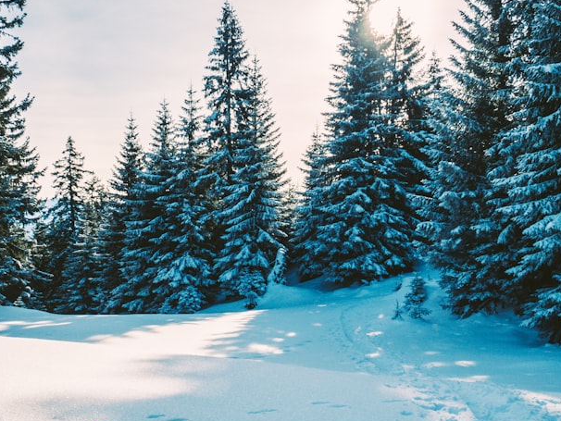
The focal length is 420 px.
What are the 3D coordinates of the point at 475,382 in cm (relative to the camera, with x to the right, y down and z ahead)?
(356, 318, 757)

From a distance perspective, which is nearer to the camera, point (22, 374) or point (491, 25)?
point (22, 374)

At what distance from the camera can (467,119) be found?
1383 centimetres

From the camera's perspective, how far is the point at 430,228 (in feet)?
46.0

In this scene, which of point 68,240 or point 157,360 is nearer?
point 157,360

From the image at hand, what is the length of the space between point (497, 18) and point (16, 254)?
63.9 feet

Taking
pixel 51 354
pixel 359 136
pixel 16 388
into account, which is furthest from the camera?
pixel 359 136

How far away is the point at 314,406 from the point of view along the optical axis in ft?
16.8

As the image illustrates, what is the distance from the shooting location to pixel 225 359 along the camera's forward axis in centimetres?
736

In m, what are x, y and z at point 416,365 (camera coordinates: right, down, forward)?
(3.11, 3.59, 9.49)

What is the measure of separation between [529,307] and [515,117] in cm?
516

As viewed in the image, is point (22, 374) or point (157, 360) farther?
point (157, 360)

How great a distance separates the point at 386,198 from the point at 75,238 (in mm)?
29697

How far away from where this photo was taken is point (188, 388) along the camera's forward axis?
5401 millimetres

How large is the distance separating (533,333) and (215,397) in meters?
10.3

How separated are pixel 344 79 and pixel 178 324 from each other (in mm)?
16479

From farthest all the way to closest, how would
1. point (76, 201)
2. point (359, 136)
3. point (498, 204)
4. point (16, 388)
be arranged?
point (76, 201) → point (359, 136) → point (498, 204) → point (16, 388)

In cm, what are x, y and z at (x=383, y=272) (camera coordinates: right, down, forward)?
(513, 317, 2086)

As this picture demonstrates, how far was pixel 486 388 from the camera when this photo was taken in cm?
716

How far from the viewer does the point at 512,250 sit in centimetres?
1221

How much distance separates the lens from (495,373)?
8.32 metres

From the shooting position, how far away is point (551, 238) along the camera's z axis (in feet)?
33.8

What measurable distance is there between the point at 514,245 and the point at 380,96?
12.5 m
